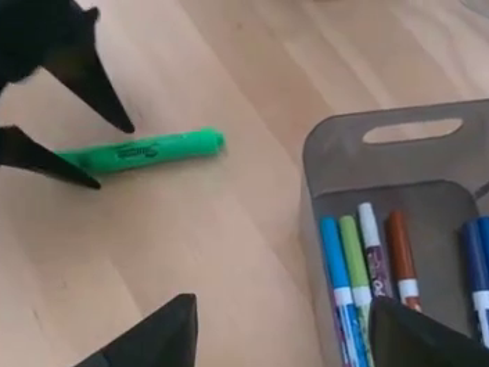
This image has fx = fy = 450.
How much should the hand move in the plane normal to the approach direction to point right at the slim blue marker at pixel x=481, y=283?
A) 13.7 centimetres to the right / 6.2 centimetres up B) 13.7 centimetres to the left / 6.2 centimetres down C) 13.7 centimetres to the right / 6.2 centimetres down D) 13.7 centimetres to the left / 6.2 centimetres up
C) 13.7 centimetres to the right / 6.2 centimetres down
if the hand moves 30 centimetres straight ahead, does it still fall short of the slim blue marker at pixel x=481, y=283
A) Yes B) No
B) No
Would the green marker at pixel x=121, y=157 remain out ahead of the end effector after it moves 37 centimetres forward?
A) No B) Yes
A) No
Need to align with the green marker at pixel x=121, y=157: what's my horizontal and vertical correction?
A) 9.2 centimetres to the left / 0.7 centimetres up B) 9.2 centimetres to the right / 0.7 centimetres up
A) 9.2 centimetres to the left / 0.7 centimetres up
